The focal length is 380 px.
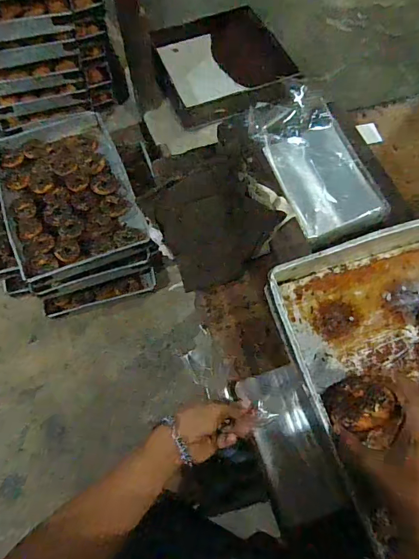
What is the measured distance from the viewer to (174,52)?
177.3 cm

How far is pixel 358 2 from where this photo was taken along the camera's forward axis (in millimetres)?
1941

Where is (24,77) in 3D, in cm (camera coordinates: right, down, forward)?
(-72.1, -78.5, 148.9)

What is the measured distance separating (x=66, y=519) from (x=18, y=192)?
47.63 inches

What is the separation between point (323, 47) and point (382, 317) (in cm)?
201.8

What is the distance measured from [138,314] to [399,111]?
1074mm

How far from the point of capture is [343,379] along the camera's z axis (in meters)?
0.513

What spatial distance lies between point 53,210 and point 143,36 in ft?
2.817

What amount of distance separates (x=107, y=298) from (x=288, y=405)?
3.258 feet

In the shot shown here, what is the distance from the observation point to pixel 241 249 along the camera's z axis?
61.7cm

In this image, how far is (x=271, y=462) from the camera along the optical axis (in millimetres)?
523

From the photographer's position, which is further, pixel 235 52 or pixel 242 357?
pixel 235 52

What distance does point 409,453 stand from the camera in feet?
1.272

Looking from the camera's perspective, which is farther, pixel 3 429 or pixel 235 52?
pixel 235 52

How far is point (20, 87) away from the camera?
59.15 inches

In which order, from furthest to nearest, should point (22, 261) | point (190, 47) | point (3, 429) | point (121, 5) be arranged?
point (190, 47) → point (121, 5) → point (3, 429) → point (22, 261)

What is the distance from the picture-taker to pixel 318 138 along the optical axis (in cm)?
65.9

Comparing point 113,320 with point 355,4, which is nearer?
point 113,320

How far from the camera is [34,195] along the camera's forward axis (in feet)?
4.321

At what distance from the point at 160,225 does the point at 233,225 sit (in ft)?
0.402

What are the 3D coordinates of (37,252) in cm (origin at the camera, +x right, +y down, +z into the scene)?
(-53.6, -8.2, 119.2)

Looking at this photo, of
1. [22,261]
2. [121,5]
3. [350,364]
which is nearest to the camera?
[350,364]

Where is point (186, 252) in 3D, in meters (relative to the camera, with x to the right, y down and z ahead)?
(-0.037, -0.043, 0.620)
